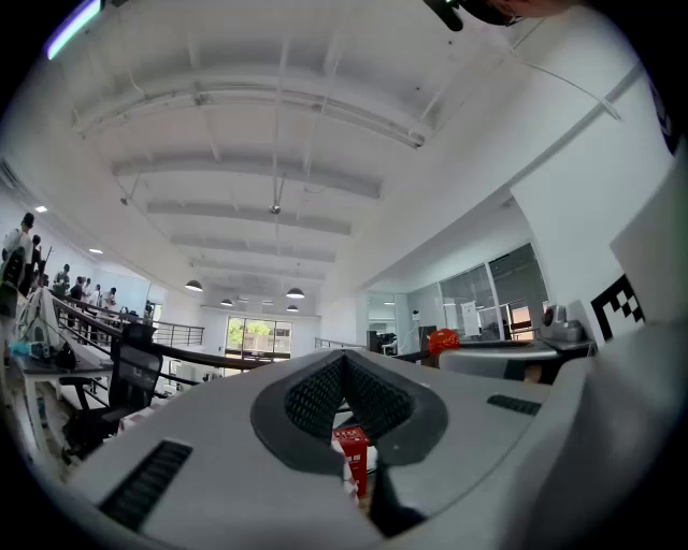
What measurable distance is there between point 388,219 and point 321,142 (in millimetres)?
1642

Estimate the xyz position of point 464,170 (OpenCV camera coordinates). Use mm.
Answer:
(1248, -1077, 1276)

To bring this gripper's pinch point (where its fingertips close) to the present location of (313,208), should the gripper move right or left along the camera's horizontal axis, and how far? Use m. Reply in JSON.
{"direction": "left", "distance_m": 0.711}

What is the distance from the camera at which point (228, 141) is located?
71.77 inches

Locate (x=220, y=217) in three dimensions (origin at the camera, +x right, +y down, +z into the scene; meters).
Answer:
(-3.033, -1.415, 3.352)

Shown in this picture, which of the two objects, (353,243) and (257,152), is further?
(353,243)

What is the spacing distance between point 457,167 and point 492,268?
2.331 metres

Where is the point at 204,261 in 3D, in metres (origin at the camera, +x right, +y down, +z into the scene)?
(-5.337, -0.501, 5.147)

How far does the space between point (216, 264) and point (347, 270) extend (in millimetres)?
5095

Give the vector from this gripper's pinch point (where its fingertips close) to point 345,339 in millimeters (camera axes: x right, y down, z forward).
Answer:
(50, 1884, 4495)

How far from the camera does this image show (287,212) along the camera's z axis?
3669 millimetres

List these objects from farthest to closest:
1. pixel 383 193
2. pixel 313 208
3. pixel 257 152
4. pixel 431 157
pixel 313 208 → pixel 383 193 → pixel 257 152 → pixel 431 157

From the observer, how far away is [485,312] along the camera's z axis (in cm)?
259.4

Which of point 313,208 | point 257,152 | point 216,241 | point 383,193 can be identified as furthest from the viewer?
point 216,241

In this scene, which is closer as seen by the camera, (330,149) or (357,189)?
(330,149)

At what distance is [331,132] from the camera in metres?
1.930

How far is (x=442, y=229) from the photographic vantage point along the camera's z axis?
5.163ft

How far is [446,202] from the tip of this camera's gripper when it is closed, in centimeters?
198.9

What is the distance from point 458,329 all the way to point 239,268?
7242mm

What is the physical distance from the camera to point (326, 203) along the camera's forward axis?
342.0cm

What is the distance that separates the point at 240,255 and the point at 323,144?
4636mm

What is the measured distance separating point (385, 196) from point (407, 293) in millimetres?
3226

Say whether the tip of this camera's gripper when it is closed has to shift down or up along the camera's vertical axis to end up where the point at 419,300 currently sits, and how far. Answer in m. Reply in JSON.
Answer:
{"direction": "down", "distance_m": 0.696}

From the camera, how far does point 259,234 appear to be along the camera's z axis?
4394 millimetres

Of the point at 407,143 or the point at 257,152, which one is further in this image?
the point at 257,152

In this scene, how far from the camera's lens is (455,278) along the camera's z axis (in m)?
3.412

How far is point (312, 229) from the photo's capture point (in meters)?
4.004
